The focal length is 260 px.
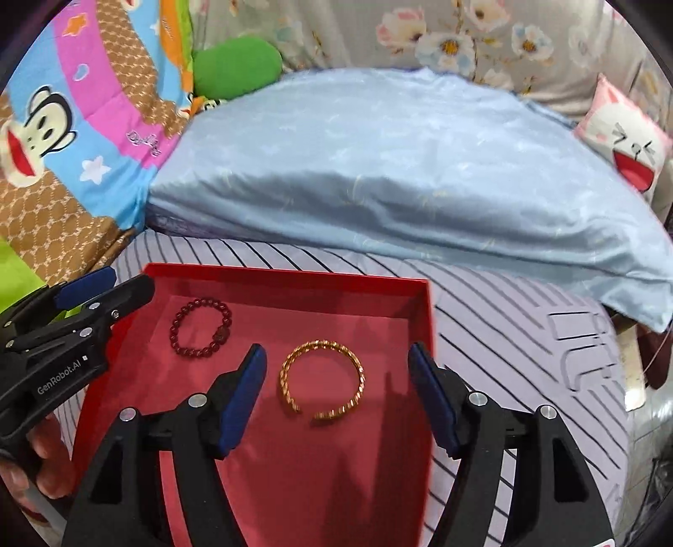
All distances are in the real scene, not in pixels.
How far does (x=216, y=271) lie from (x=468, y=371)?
0.205 metres

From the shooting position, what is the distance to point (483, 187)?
0.843 ft

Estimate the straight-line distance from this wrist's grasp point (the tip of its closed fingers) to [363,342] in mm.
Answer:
62

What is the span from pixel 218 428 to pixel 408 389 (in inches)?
5.25

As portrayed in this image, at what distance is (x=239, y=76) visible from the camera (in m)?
0.625

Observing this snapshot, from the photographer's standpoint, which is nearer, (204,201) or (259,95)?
(204,201)

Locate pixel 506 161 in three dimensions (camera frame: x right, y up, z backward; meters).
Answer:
(0.254, 0.183, -0.301)

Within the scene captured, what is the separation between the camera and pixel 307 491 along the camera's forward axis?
125mm

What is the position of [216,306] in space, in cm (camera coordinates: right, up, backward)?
(-10.8, -2.0, -21.3)

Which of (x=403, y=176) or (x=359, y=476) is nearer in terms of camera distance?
(x=359, y=476)

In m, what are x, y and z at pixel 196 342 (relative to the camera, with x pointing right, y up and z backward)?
(-0.120, -0.051, -0.195)

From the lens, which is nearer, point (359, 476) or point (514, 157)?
point (359, 476)

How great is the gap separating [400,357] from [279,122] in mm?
445

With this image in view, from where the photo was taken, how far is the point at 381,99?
1.606ft

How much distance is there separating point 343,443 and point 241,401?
9.6 centimetres

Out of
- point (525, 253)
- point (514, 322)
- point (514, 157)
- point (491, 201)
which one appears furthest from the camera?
point (514, 157)

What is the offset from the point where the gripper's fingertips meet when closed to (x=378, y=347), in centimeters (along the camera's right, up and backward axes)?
(2.8, -1.1, -5.6)

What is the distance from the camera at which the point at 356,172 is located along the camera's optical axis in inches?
10.88

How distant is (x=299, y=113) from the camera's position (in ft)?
1.426

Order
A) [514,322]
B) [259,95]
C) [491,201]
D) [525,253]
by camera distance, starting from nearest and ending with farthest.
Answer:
[514,322], [491,201], [525,253], [259,95]

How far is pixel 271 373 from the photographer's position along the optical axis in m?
0.178

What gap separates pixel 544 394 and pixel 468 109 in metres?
0.630

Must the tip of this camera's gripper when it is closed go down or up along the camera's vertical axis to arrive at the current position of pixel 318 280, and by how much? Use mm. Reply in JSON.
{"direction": "up", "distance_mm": 38}

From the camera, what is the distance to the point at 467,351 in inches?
6.92

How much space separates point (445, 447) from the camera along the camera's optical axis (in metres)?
0.065

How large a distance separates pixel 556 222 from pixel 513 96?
79.4 centimetres

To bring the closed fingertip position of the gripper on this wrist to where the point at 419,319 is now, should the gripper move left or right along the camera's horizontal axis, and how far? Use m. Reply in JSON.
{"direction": "right", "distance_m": 0.055}
